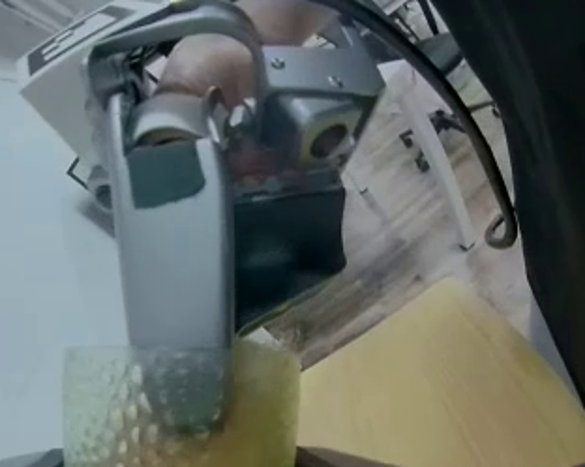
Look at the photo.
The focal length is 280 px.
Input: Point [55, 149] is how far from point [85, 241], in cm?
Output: 62.5 centimeters.
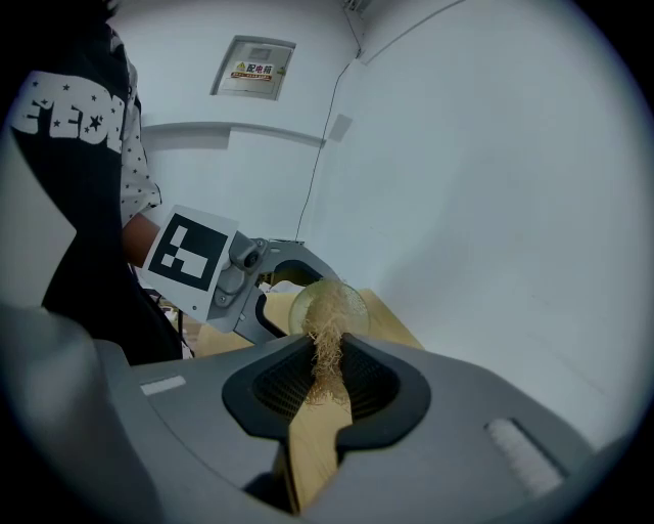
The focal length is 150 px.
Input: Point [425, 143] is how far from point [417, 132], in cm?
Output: 6.8 centimeters.
